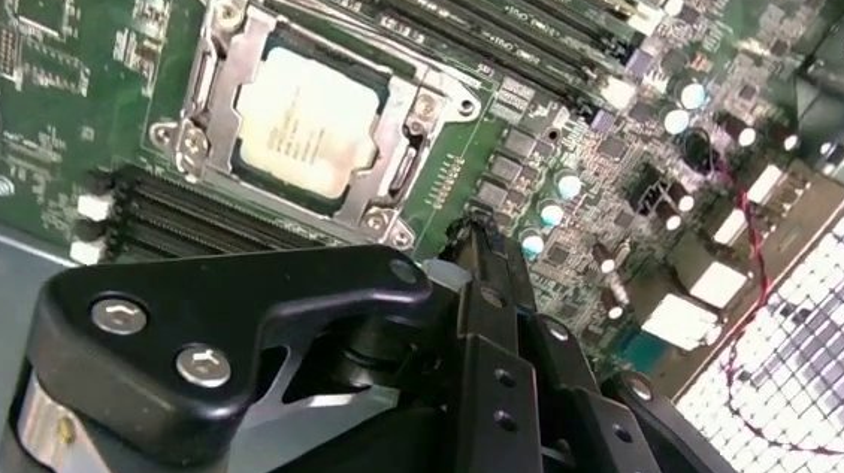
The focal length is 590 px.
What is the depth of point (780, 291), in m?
0.197
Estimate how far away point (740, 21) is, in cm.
19.0
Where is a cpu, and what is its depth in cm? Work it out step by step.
Location: (314, 126)
Endpoints: (240, 92), (372, 158)
Size in the image = sqrt((372 - 240)^2 + (158 - 92)^2) = 148 px
Physical size: about 4.9 cm
Distance = focal length * physical size / size in the image = 590 * 4.9 / 148 = 19.5 cm
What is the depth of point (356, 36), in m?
0.193
